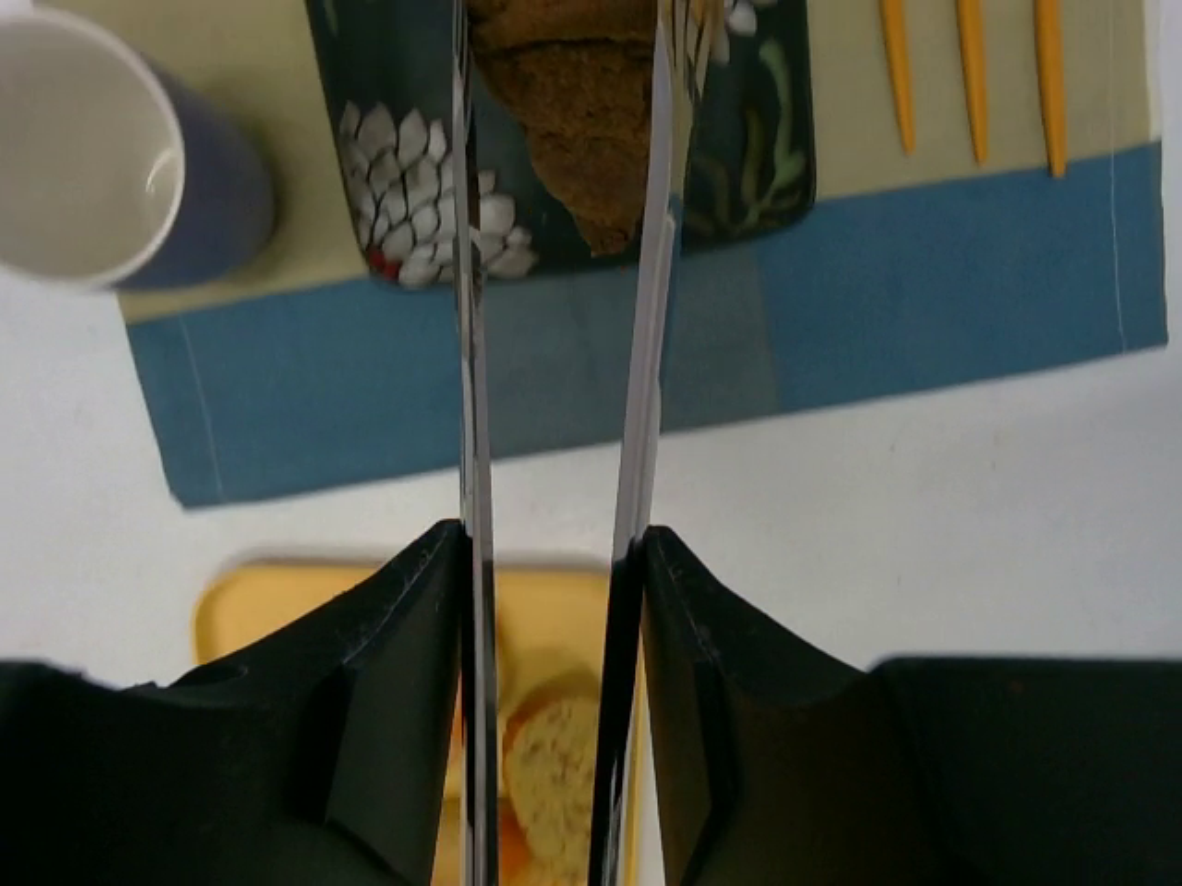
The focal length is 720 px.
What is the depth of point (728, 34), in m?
0.295
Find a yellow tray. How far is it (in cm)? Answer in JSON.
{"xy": [551, 610], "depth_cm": 35.5}
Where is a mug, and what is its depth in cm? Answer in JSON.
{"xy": [133, 189], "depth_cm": 26.2}
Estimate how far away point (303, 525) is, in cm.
34.7
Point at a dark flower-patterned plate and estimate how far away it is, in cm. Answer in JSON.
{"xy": [383, 50], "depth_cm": 29.2}
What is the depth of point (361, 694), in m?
0.072
